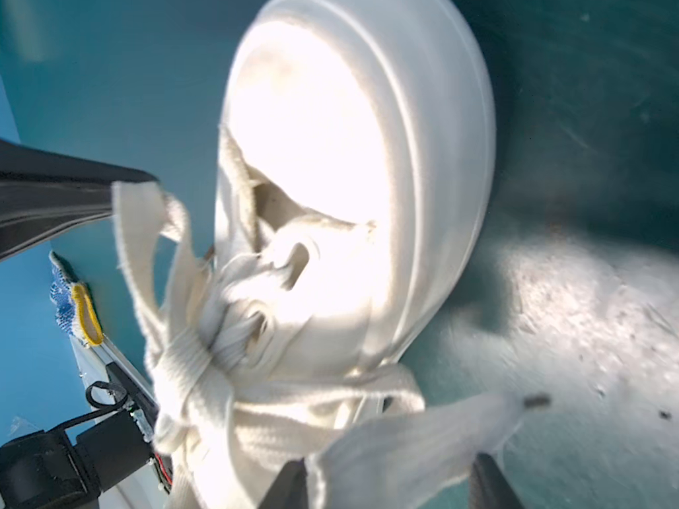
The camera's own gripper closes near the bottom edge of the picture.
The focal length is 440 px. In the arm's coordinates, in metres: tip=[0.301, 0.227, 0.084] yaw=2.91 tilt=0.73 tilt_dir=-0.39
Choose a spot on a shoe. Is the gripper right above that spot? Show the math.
Shoe: at (356, 142)
Going straight down, the gripper lands at: (375, 480)
Error right in the picture ≈ -0.028 m
Error up in the picture ≈ 0.060 m
Picture right, in the arm's axes = (cos(yaw), sin(yaw)) = (cos(2.91), sin(2.91)) = (-0.973, 0.230)
Picture up, in the arm's axes = (-sin(yaw), cos(yaw)) = (-0.230, -0.973)
Move = error right * picture right + error up * picture up = -0.028 * (-0.973, 0.230) + 0.060 * (-0.230, -0.973) = (0.013, -0.065) m
Target = tip + move = (0.301, 0.227) + (0.013, -0.065) = (0.314, 0.162) m
Length of the move = sqrt(0.013^2 + (-0.065)^2) = 0.066 m
Lined up (within 0.02 m)? 0.066 >= 0.02, so no
